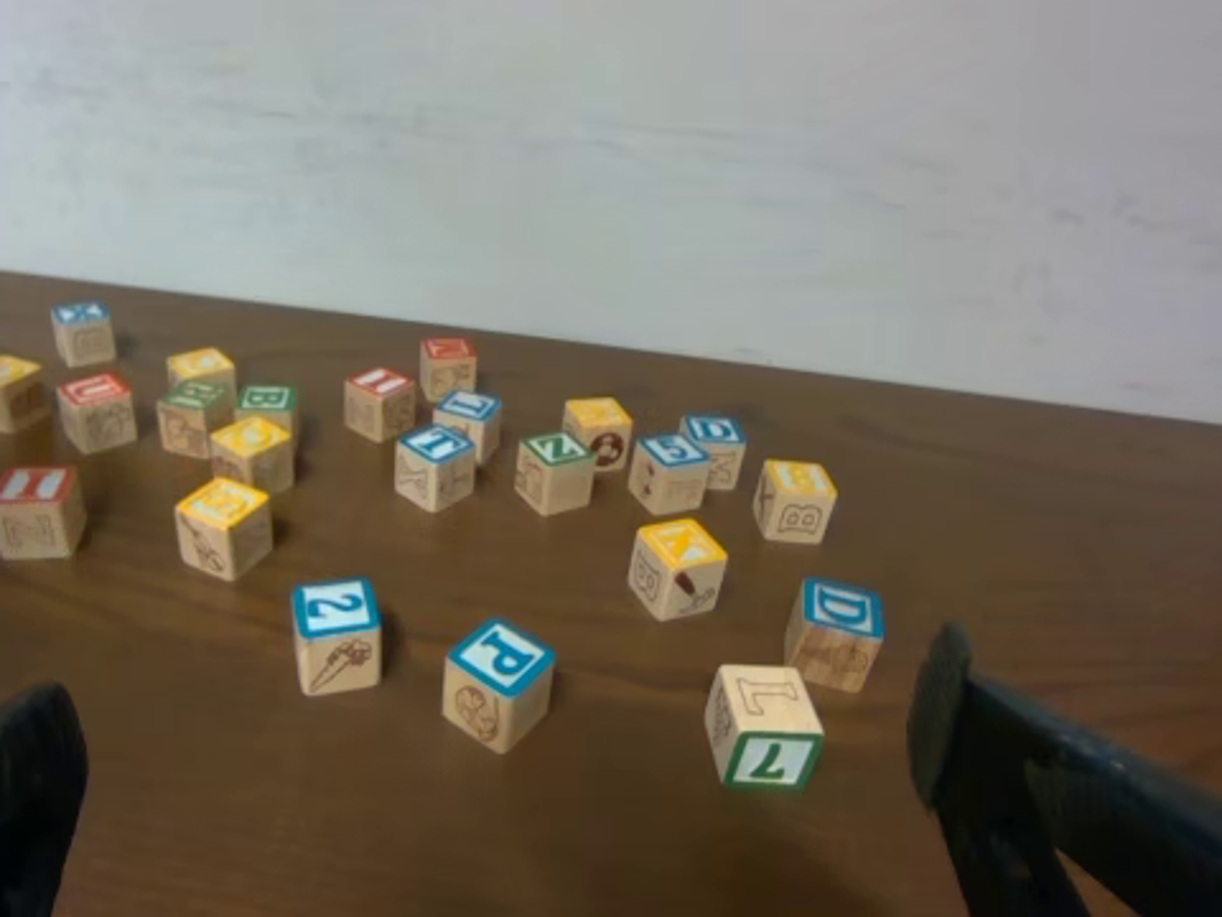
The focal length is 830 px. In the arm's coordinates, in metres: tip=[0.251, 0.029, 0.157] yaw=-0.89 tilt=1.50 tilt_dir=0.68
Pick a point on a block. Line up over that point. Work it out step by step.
Block: at (502, 663)
Going straight down, the gripper lands: below the picture
Offset right in the picture ≈ 0.011 m
Offset up in the picture ≈ 0.155 m
Picture right, in the arm's axes = (cos(yaw), sin(yaw)) = (cos(-0.89), sin(-0.89)) = (0.629, -0.777)
Picture up, in the arm's axes = (-sin(yaw), cos(yaw)) = (0.777, 0.629)
Move = offset right · picture right + offset up · picture up = 0.011 · (0.629, -0.777) + 0.155 · (0.777, 0.629) = (0.127, 0.089) m
New position = tip + move = (0.251, 0.029) + (0.127, 0.089) = (0.378, 0.118) m
Distance to move = √(0.127² + 0.089²) = 0.155 m
Lined up to begin with (within 0.02 m)? 0.155 ≥ 0.02, so no
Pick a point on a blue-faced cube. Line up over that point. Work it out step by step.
Blue-faced cube: at (836, 622)
Going straight down, the gripper lands: below the picture
Offset right in the picture ≈ 0.142 m
Offset up in the picture ≈ 0.188 m
Picture right, in the arm's axes = (cos(yaw), sin(yaw)) = (cos(-0.89), sin(-0.89)) = (0.629, -0.777)
Picture up, in the arm's axes = (-sin(yaw), cos(yaw)) = (0.777, 0.629)
Move = offset right · picture right + offset up · picture up = 0.142 · (0.629, -0.777) + 0.188 · (0.777, 0.629) = (0.235, 0.008) m
New position = tip + move = (0.251, 0.029) + (0.235, 0.008) = (0.486, 0.037) m
Distance to move = √(0.235² + 0.008²) = 0.235 m
Lined up to begin with (within 0.02 m)? 0.235 ≥ 0.02, so no
